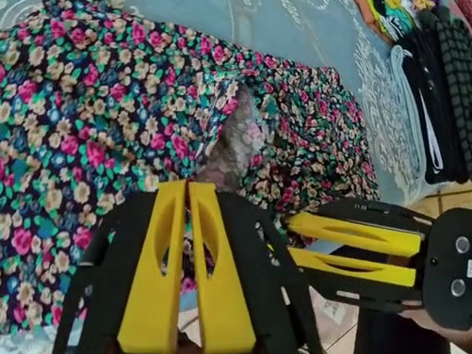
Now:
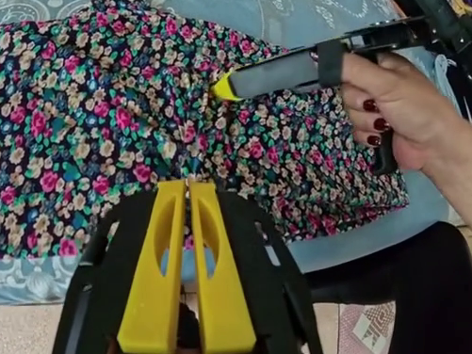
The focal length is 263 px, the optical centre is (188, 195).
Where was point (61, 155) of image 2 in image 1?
[31, 208]
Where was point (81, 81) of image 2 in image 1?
[40, 111]
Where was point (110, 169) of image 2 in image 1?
[90, 218]
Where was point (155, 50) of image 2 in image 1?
[124, 63]
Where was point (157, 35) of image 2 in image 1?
[124, 44]
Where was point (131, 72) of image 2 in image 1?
[98, 94]
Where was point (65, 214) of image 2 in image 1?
[49, 278]
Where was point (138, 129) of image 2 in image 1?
[114, 165]
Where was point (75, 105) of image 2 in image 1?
[37, 143]
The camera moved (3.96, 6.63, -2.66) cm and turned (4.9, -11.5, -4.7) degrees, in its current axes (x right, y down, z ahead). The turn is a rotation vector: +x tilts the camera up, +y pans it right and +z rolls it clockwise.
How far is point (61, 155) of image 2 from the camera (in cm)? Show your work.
Same point in image 1: (31, 208)
Lens distortion: too large to triangulate
Depth by eye ≈ 27.1 cm
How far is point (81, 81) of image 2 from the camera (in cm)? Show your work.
Same point in image 1: (40, 111)
Lens distortion: too large to triangulate
Depth by eye ≈ 29.1 cm
